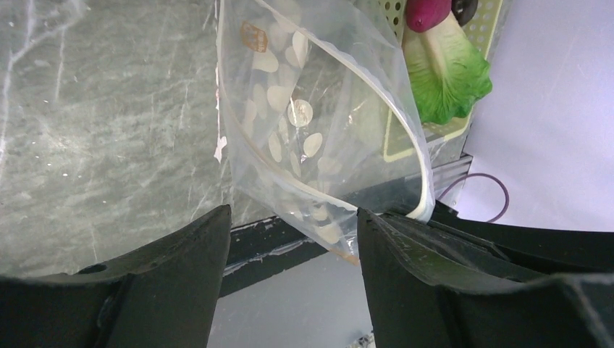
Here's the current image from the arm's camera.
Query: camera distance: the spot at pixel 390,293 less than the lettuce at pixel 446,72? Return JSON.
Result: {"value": true}
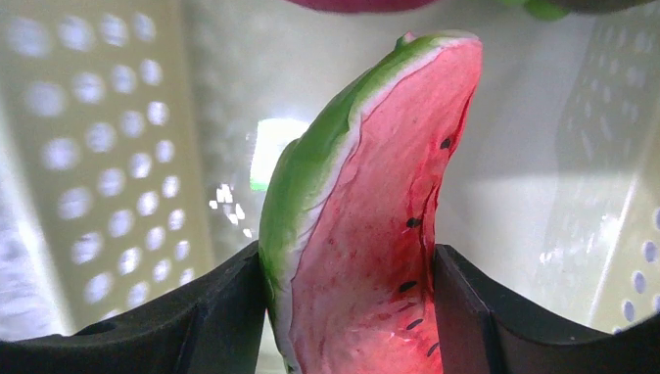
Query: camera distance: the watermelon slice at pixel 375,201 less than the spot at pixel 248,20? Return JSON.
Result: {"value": true}
